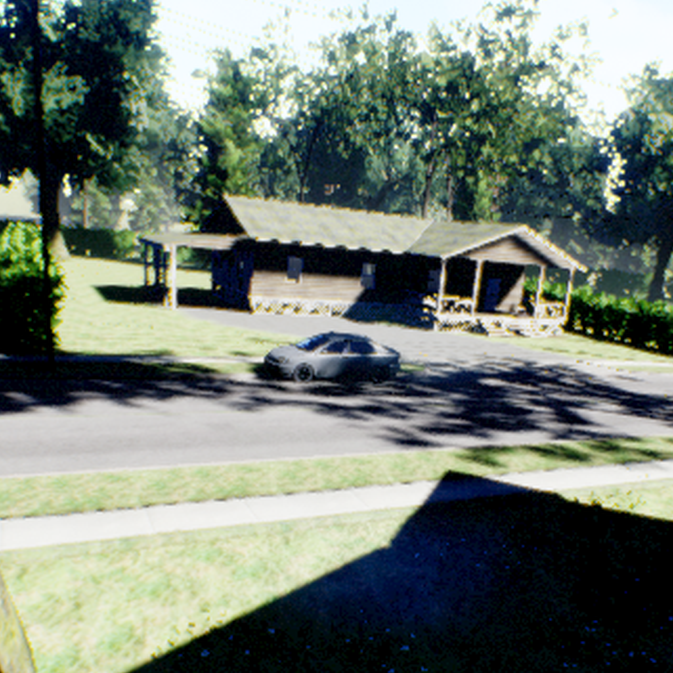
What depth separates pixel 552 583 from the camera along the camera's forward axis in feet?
33.7

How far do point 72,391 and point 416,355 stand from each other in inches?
647

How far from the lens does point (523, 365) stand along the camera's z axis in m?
31.2

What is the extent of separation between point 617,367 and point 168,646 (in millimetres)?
29718

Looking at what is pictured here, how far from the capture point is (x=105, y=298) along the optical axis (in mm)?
42776

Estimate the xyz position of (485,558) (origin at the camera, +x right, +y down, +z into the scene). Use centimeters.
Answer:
(261, 385, 1104)

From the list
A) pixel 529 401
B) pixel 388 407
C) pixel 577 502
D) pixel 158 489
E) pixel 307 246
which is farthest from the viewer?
pixel 307 246

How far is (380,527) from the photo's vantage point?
1209 cm

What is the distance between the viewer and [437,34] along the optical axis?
264 feet

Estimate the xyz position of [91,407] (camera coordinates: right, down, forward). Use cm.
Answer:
(-654, 201, 1863)

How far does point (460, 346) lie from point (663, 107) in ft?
205

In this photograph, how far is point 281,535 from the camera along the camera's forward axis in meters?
11.5

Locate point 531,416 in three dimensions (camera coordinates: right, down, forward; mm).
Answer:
(6532, 2658, 21684)

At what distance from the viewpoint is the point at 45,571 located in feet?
32.1

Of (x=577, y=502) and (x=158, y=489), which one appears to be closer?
(x=158, y=489)

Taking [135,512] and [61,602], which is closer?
[61,602]

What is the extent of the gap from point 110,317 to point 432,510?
26280 millimetres

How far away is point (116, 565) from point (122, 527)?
1165 mm

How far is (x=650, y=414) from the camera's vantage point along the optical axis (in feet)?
77.0

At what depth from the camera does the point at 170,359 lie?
83.8 ft

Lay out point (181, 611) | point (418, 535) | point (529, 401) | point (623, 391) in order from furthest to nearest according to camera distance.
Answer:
point (623, 391)
point (529, 401)
point (418, 535)
point (181, 611)

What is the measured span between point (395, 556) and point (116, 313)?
2922 cm

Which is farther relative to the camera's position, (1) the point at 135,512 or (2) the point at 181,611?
(1) the point at 135,512
